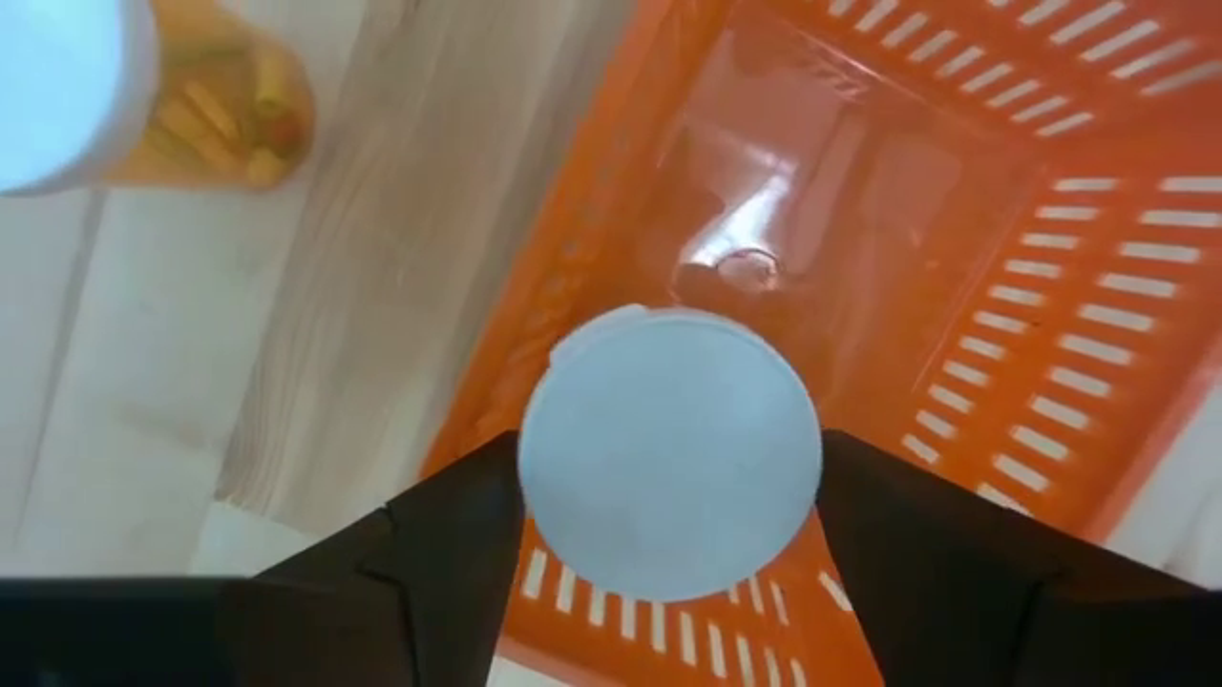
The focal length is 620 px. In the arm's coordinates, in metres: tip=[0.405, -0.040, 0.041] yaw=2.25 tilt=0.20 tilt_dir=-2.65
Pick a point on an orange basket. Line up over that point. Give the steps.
Orange basket: pixel (902, 178)
Where the gripper would land: (670, 452)
Gap right in the image ≈ 0.063 m
Gap up in the image ≈ 0.052 m
Image right, in the arm's axes = (cos(yaw), sin(yaw)) = (cos(2.25), sin(2.25)) = (-0.628, 0.778)
Image up, in the arm's axes = (-sin(yaw), cos(yaw)) = (-0.778, -0.628)
Move = gap right * image right + gap up * image up = 0.063 * (-0.628, 0.778) + 0.052 * (-0.778, -0.628) = (-0.080, 0.016) m
Target = tip + move = (0.405, -0.040) + (-0.080, 0.016) = (0.325, -0.024) m
Length of the move = sqrt((-0.080)^2 + 0.016^2) = 0.082 m
Lined up already (within 0.02 m)? 0.082 >= 0.02, so no
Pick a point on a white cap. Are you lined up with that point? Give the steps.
White cap: pixel (673, 449)
Where the gripper would land: (670, 452)
Gap right in the image ≈ -0.002 m
Gap up in the image ≈ 0.005 m
Image right, in the arm's axes = (cos(yaw), sin(yaw)) = (cos(2.25), sin(2.25)) = (-0.628, 0.778)
Image up, in the arm's axes = (-sin(yaw), cos(yaw)) = (-0.778, -0.628)
Move = gap right * image right + gap up * image up = -0.002 * (-0.628, 0.778) + 0.005 * (-0.778, -0.628) = (-0.003, -0.005) m
Target = tip + move = (0.405, -0.040) + (-0.003, -0.005) = (0.402, -0.045) m
Length of the move = sqrt((-0.003)^2 + (-0.005)^2) = 0.006 m
Lined up (within 0.02 m)? 0.006 < 0.02, so yes
